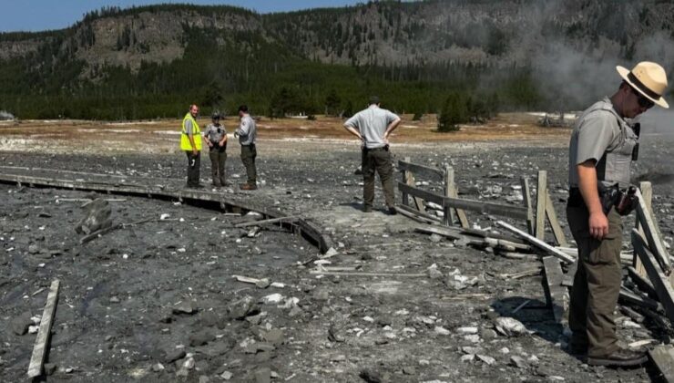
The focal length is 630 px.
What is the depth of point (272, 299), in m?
7.20
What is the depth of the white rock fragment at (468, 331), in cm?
594.1
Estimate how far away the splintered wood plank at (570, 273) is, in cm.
686.7
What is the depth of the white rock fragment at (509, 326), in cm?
581.2
